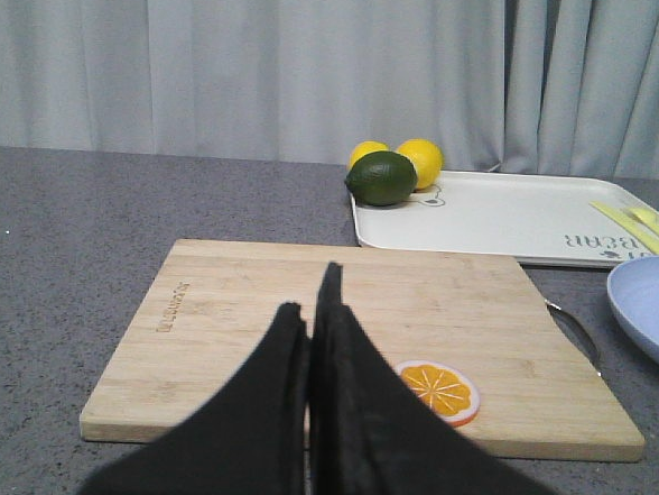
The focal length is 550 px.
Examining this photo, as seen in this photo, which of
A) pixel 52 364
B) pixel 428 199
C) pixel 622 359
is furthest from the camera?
pixel 428 199

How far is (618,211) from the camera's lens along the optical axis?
716 millimetres

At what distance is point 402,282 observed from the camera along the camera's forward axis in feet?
1.592

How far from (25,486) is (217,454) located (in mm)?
292

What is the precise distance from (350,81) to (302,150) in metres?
0.128

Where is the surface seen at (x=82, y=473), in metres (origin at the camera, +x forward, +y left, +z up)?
(0.306, 0.135, -0.122)

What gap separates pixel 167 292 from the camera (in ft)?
1.467

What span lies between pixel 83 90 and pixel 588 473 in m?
0.766

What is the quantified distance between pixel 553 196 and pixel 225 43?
0.501 metres

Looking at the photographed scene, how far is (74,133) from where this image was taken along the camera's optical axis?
32.03 inches

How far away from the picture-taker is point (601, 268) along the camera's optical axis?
570mm

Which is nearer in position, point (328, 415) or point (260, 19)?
point (328, 415)

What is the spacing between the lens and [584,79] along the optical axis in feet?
2.664

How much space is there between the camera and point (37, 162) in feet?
2.516

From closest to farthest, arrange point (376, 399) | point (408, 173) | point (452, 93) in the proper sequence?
1. point (376, 399)
2. point (408, 173)
3. point (452, 93)

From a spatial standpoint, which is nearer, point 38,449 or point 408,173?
point 38,449

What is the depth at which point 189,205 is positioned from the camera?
0.657 meters

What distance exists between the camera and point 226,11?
741 millimetres

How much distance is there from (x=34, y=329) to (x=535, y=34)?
0.711m

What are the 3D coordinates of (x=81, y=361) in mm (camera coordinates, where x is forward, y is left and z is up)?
(389, 174, -80)

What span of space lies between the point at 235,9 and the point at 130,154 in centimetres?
26.9

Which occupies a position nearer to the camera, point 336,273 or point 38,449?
point 336,273

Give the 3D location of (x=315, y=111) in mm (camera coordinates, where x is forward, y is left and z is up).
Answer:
(812, 21, 203)
